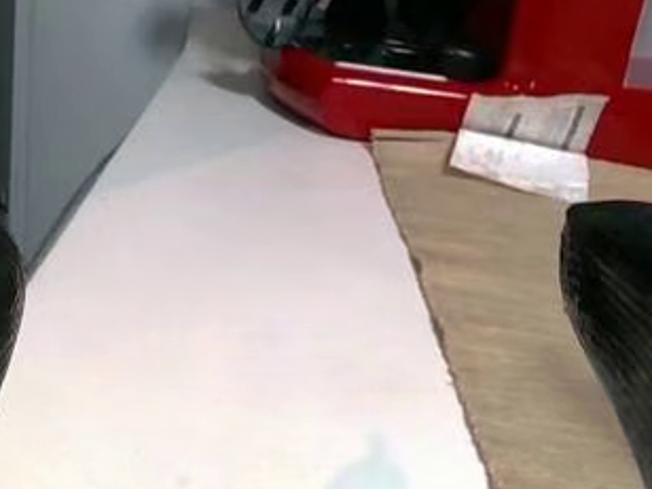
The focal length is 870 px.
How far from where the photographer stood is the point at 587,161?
0.508 meters

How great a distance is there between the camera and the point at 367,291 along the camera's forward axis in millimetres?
324

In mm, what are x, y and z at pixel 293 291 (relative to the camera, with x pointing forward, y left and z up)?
(313, 12, -16)

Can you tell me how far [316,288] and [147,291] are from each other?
63 mm

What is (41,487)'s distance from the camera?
19.7cm

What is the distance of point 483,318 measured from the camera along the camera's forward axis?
1.030ft

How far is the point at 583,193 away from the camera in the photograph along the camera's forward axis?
0.464m

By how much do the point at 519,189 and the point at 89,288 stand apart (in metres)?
0.249

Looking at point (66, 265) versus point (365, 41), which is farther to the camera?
point (365, 41)

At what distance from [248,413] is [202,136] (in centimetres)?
25.6

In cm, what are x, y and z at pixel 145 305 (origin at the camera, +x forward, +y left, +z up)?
(28.5, 6.1, -2.0)

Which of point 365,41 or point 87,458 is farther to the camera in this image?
point 365,41

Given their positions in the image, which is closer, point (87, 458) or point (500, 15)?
point (87, 458)

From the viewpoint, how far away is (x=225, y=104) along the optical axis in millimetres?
533

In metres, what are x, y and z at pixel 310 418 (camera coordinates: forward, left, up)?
(0.243, 0.005, -0.047)

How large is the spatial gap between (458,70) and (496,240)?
0.507ft

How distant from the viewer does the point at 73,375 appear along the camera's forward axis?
0.788 ft

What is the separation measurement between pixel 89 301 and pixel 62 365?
0.130ft

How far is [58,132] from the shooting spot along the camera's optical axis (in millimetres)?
724

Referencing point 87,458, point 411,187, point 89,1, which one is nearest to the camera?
point 87,458

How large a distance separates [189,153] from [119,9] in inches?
11.96

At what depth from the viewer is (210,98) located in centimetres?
54.4

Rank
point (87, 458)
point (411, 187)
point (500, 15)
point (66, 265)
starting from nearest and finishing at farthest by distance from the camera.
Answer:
point (87, 458), point (66, 265), point (411, 187), point (500, 15)
